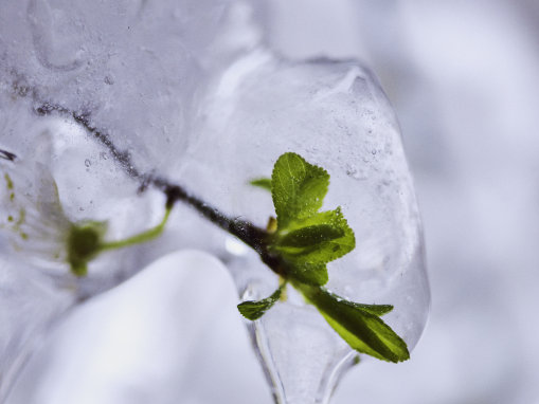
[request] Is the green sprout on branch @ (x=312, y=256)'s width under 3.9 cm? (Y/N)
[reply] Y
